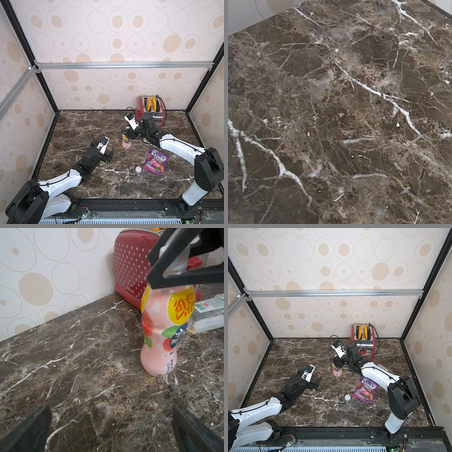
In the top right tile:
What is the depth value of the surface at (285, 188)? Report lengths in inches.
The camera is 13.9 in from the surface at (285, 188).

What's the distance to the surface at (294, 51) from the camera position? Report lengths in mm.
521 mm, roughly.

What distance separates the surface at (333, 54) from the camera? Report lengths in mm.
496 mm from the camera.

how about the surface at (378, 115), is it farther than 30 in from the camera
no

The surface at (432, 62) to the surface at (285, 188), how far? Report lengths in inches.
The distance is about 10.9 in.

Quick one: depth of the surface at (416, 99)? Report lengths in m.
Close to 0.392 m.

